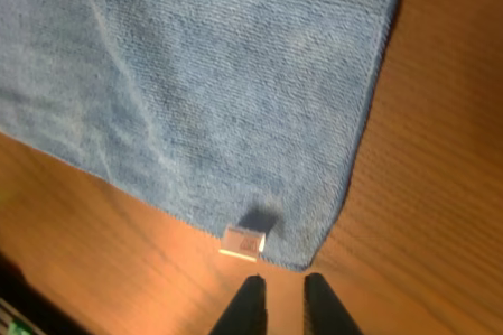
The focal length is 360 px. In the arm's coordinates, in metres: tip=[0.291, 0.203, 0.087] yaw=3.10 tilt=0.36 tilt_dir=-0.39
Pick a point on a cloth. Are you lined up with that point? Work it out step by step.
Cloth: at (183, 76)
Spot straight below the gripper: (347, 181)
Error right in the picture ≈ -0.093 m
Error up in the picture ≈ 0.050 m
Picture right, in the arm's axes = (cos(yaw), sin(yaw)) = (cos(3.10), sin(3.10)) = (-0.999, 0.042)
Picture up, in the arm's axes = (-sin(yaw), cos(yaw)) = (-0.042, -0.999)
Move = error right × picture right + error up × picture up = -0.093 × (-0.999, 0.042) + 0.050 × (-0.042, -0.999) = (0.091, -0.054) m
Target = tip + move = (0.291, 0.203) + (0.091, -0.054) = (0.382, 0.149) m
Length of the move = √(0.091² + (-0.054)²) = 0.106 m
Lined up (within 0.02 m)? 0.106 ≥ 0.02, so no
